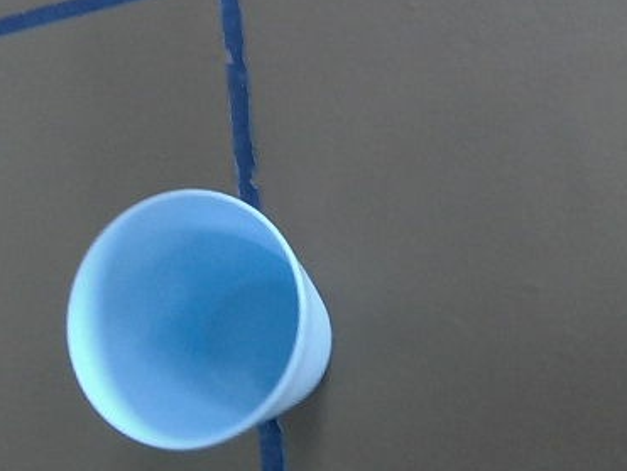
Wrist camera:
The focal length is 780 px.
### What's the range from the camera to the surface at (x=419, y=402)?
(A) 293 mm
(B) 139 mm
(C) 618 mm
A

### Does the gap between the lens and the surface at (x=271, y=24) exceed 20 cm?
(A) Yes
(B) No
A

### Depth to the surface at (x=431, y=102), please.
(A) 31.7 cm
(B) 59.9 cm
A

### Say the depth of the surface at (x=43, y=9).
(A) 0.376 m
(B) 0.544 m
A

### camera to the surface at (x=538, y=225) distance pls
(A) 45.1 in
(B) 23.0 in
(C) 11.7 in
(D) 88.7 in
C

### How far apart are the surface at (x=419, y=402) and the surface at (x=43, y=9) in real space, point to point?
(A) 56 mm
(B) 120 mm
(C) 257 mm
C

